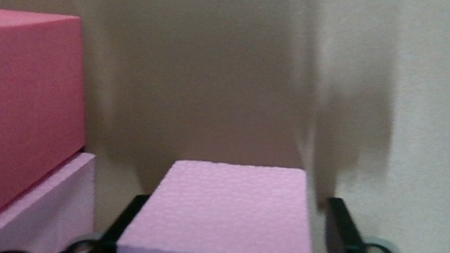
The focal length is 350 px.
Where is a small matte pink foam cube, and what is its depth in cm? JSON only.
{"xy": [219, 233], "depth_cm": 11.1}
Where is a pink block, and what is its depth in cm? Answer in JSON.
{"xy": [26, 83], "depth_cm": 11.7}
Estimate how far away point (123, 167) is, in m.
0.16
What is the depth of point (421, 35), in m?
0.14
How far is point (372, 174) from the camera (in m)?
0.15
